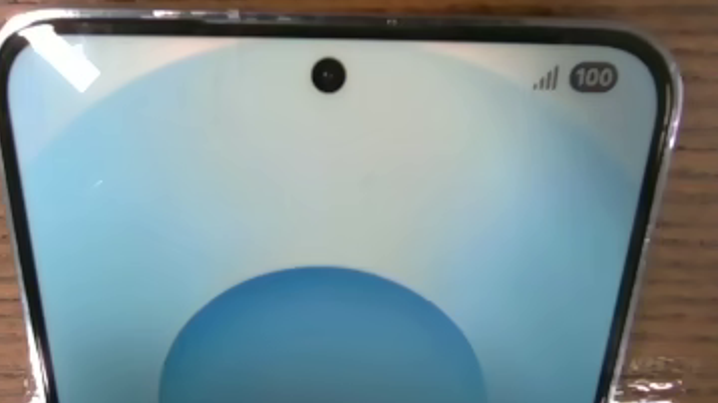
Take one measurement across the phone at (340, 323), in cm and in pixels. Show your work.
True size: about 6.9 cm
Opposite edges: (29, 323), (626, 323)
Apparent size = 626 - 29 = 597 px
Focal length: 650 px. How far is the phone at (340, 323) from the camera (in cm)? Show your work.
Distance from the camera = focal length * true size / apparent size = 650 * 6.9 / 597 = 7.5 cm
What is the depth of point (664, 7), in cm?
7.1
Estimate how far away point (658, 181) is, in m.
0.07
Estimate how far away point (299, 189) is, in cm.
6.8
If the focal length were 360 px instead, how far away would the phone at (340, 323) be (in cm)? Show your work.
Distance from the camera = focal length * true size / apparent size = 360 * 6.9 / 597 = 4.2 cm
